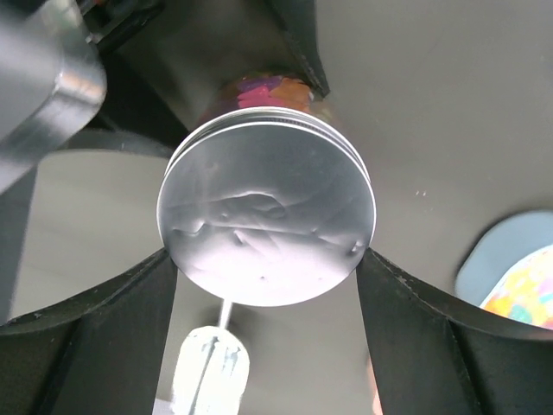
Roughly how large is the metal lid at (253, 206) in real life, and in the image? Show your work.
Real size ≈ 7.8 cm
Endpoints: (157, 206), (374, 206)
Apparent size = 374 − 157 = 217 px
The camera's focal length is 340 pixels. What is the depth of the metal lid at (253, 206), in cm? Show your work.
Distance = focal length × real size ÷ apparent size = 340 × 7.8 ÷ 217 = 12.2 cm
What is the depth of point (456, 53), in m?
0.187
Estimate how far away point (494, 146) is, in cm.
21.6
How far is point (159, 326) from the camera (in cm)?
11.7
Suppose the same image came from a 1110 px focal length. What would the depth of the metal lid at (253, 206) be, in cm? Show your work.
Distance = focal length × real size ÷ apparent size = 1110 × 7.8 ÷ 217 = 39.9 cm
